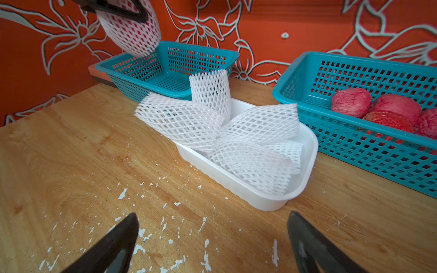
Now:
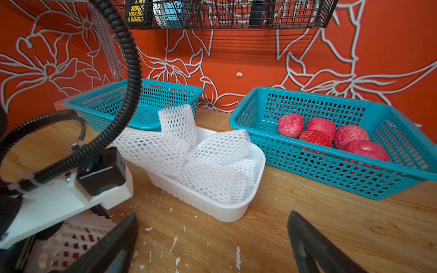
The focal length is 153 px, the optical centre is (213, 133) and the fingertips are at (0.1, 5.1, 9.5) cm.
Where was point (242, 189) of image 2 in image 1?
[286, 177]
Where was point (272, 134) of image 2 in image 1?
[330, 112]
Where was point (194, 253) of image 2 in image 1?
[225, 238]
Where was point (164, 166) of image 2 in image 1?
[194, 141]
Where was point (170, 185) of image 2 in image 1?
[200, 161]
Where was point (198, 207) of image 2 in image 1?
[229, 189]
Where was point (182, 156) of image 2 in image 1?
[215, 131]
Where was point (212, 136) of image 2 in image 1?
[252, 110]
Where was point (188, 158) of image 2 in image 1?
[221, 134]
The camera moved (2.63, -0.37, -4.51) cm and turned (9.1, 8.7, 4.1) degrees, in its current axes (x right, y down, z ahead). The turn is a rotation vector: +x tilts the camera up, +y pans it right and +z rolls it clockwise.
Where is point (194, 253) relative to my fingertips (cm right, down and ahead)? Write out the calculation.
In image 1: (225, 238)
Lens distortion: small
Without the rotation = (225, 238) rotated by (-9.1, -8.7, -4.1) degrees = (211, 277)
Disparity in y = 277 − 253 = 24 px
Pixels from centre = 277 − 133 = 144 px
Depth = (focal length × move down − pixels from centre × move ahead) / disparity = (153 × (-0.37) − 144 × (-4.51)) / 24 = (-56.61 − (-649.44)) / 24 = 592.83 / 24 = 24.7 cm
Right of the camera ≈ -3.1 cm
Down from the camera ≈ 18.2 cm
Offset = (right, down, depth) − fingertips = (-3.1, 18.2, 24.7) − (0.1, 5.1, 9.5) = (-3.2, 13.1, 15.2) cm
Is that point where the fingertips would close? no
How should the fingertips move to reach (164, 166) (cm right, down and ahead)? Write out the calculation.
In image 1: (194, 141)
Lens distortion: small
Without the rotation = (194, 141) rotated by (-9.1, -8.7, -4.1) degrees = (171, 169)
Disparity in x = 171 − 164 = 7 px, too small to triangulate
Depth ≈ 27.2 cm
Right of the camera ≈ -8.8 cm
Down from the camera ≈ 5.6 cm
Offset = (right, down, depth) − fingertips = (-8.8, 5.6, 27.2) − (0.1, 5.1, 9.5) = (-8.9, 0.5, 17.7) cm
Is that point where the fingertips would close? no
